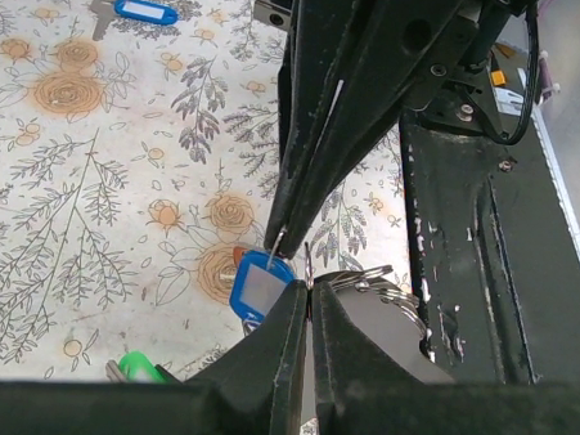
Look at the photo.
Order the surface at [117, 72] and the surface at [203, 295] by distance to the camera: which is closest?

surface at [203, 295]

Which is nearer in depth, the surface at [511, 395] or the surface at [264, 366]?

surface at [511, 395]

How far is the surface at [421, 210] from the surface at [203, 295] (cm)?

15.6

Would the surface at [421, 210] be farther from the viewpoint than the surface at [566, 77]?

nope

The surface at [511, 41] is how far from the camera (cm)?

48.9

